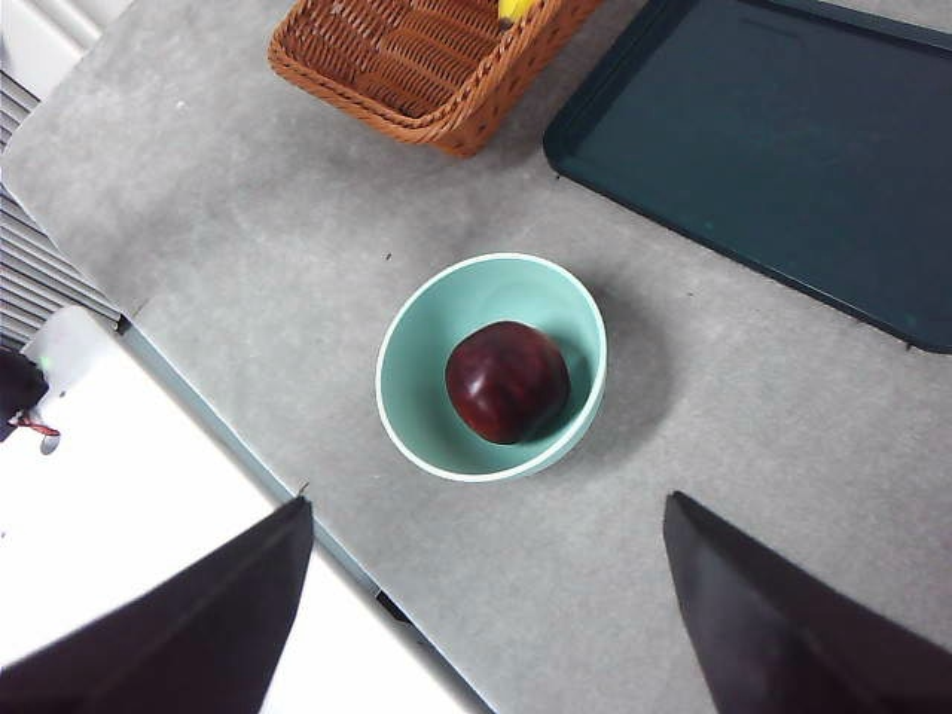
end effector to the plum at (506, 381) axial:
18.6 cm
the bowl at (409, 350) side relative to gripper (left/right):
left
camera range to the bowl at (409, 350):
34.9 cm
L/R offset to the plum at (506, 381):
right by 0.8 cm
